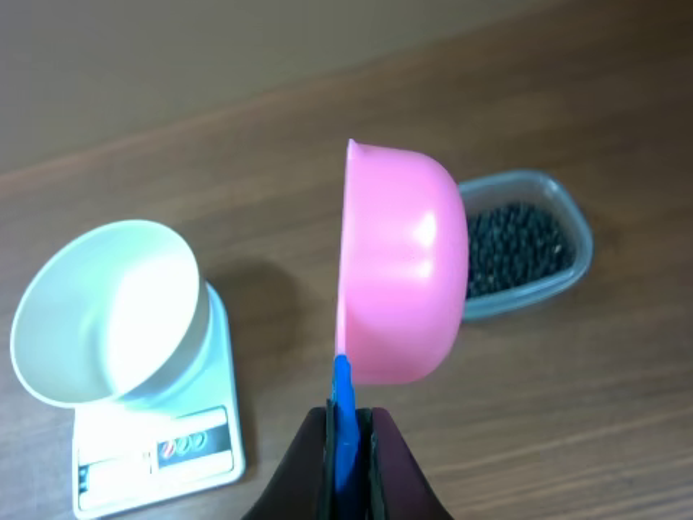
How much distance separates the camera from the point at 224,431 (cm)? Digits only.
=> 40.7
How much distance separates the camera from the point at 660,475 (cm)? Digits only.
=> 35.4
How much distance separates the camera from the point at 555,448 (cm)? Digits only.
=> 37.6
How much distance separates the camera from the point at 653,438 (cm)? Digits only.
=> 36.7
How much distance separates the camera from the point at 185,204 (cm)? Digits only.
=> 56.9
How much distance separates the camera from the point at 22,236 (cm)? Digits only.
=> 59.0
